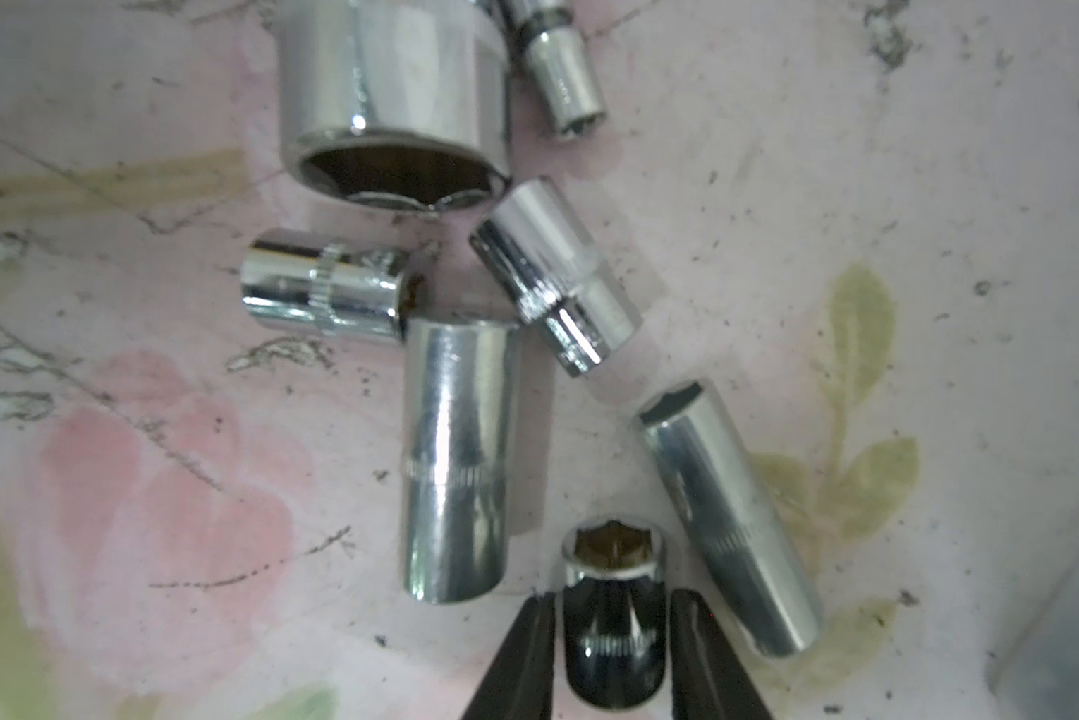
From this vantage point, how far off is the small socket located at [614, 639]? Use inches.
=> 3.3 in
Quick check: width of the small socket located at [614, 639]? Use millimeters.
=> 19 mm
